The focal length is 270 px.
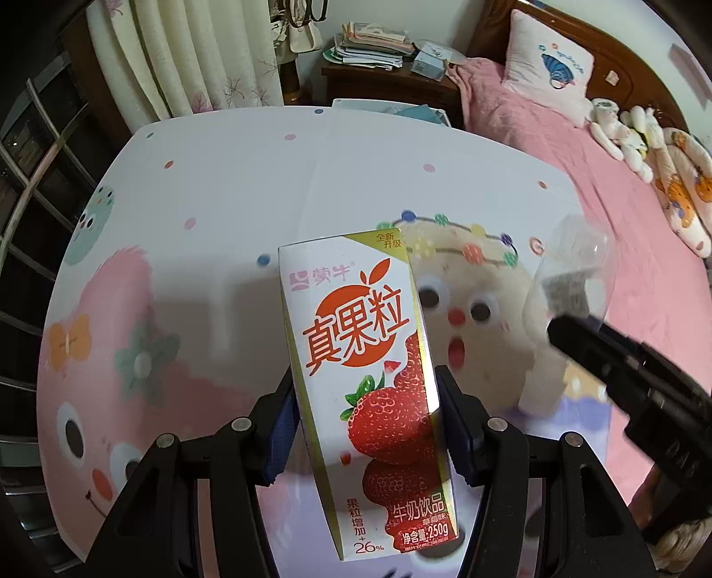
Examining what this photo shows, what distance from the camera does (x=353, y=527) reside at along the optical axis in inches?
2.89

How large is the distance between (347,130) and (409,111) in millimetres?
555

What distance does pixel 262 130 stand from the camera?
24.7 cm

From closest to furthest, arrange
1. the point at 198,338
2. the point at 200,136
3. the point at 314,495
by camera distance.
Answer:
the point at 314,495, the point at 198,338, the point at 200,136

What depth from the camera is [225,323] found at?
0.180 m

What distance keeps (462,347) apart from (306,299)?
0.138m

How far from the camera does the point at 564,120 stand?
23.62 inches

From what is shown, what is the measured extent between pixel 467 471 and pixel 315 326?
0.217ft

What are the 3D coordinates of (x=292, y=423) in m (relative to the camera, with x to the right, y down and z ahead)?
(-0.026, 0.043, 0.090)

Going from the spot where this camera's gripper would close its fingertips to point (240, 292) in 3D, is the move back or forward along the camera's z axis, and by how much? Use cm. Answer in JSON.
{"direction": "forward", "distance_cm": 5.7}

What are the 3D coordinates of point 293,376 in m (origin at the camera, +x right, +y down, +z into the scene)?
(-0.024, 0.024, 0.086)

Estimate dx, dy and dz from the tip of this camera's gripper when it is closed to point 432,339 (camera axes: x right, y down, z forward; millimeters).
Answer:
(47, -10, 59)

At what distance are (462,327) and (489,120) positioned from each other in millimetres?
705

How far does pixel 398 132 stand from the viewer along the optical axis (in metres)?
0.260

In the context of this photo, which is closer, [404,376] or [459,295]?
[404,376]

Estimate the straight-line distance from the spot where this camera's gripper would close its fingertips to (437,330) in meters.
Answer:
0.082

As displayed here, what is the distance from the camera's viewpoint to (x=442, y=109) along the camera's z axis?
2.339ft

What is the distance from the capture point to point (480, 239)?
0.223 meters

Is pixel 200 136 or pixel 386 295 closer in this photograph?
pixel 386 295

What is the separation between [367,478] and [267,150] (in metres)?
0.284

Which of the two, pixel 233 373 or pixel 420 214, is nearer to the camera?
pixel 233 373

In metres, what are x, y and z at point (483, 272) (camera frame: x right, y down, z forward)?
(0.096, -0.026, 0.212)

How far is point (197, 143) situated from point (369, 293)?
0.309 metres

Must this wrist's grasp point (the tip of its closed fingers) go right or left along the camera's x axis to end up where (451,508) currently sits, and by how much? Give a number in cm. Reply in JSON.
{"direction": "right", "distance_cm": 3.1}

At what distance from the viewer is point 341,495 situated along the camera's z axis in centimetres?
7.7

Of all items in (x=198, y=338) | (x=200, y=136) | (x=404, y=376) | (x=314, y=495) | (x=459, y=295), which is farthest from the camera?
(x=200, y=136)

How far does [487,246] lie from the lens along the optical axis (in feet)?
0.725
